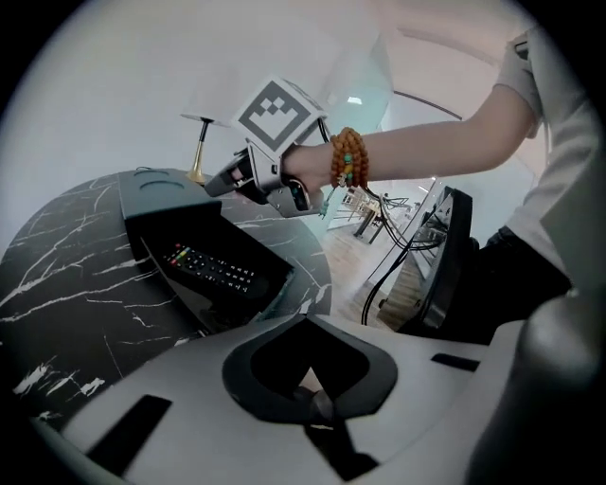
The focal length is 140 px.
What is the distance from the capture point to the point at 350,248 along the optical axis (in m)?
2.431

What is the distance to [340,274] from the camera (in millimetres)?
1650

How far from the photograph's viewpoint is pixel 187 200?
177 millimetres

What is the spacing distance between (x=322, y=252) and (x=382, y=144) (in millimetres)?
263

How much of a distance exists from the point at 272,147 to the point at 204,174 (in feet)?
1.987

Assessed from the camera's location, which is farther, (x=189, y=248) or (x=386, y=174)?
(x=189, y=248)

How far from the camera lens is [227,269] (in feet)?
0.567

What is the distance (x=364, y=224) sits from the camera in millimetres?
3193

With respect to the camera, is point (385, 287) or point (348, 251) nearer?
point (385, 287)

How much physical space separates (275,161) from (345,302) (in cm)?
138.2

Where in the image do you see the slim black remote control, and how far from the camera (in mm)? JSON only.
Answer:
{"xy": [209, 269], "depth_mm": 159}

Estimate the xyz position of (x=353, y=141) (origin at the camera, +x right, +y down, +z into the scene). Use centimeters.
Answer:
(5.2, -10.6, 12.5)

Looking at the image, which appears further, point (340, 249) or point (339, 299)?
point (340, 249)

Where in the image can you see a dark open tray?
(277, 296)

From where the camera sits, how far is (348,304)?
4.164 feet

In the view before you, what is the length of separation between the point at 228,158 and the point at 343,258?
182.6 cm

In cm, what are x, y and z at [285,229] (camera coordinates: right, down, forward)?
(-4.7, -3.8, 37.7)

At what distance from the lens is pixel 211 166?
22.21 inches

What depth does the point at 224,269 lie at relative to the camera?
17.1 centimetres
